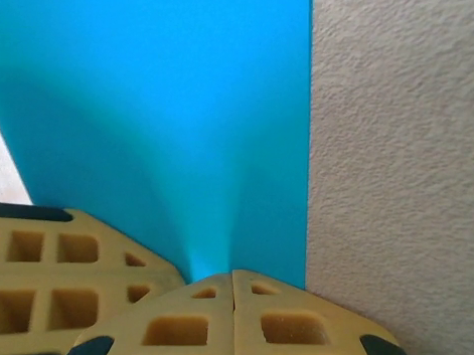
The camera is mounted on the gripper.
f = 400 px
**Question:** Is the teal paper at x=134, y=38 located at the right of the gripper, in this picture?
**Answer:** No.

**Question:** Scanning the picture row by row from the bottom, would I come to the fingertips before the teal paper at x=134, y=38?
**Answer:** Yes.

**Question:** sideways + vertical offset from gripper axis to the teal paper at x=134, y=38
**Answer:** 0.9 inches to the left, 2.2 inches up.

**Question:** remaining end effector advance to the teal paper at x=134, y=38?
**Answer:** 0.6 inches.

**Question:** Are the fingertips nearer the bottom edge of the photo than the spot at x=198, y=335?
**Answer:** No.

